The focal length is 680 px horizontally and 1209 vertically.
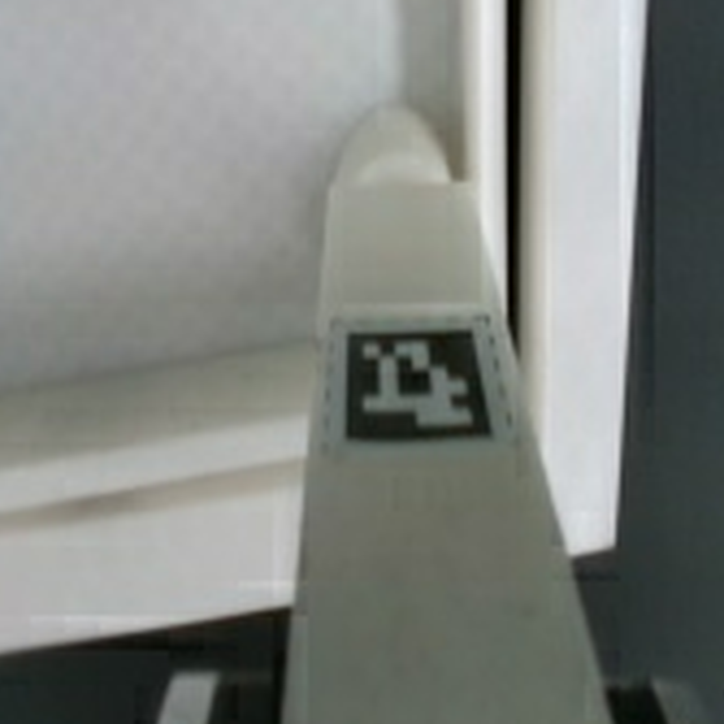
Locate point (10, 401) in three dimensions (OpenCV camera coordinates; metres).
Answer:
(-0.098, 0.006, 0.195)

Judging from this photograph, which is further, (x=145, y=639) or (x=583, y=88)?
(x=145, y=639)

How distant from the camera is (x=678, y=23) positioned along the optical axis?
177mm

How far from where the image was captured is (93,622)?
0.605ft

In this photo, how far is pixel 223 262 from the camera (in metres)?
0.190

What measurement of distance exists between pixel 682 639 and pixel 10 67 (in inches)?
8.76

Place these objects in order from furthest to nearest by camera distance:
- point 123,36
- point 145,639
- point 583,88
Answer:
point 145,639
point 123,36
point 583,88

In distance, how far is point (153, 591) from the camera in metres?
0.182

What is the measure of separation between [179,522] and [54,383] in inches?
1.91

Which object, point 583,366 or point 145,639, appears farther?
point 145,639

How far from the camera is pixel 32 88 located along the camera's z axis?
0.585 ft

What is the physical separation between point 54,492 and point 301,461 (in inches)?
2.47

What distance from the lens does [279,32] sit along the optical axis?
0.577 feet

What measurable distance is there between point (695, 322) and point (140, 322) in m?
0.160

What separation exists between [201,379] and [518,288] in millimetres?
87

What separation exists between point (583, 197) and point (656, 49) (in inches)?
1.63

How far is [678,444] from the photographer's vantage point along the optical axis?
20.8 cm

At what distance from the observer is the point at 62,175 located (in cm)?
18.4

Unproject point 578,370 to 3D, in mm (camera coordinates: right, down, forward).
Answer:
(54, 1, 169)

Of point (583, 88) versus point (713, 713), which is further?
point (713, 713)

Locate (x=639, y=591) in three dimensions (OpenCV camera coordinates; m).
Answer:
(0.090, 0.042, 0.221)

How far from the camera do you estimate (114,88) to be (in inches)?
7.04

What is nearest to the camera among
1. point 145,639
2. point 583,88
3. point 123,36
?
point 583,88
